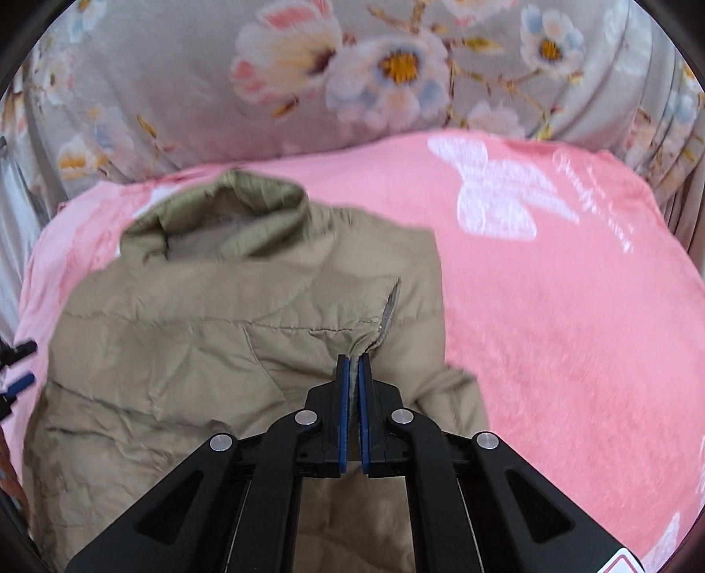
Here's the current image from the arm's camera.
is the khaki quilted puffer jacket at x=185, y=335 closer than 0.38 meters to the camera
yes
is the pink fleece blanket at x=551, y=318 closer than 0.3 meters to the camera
yes
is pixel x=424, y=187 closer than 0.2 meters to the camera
no
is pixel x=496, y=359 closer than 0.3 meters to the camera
yes
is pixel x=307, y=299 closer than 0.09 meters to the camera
no
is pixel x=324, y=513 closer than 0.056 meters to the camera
no
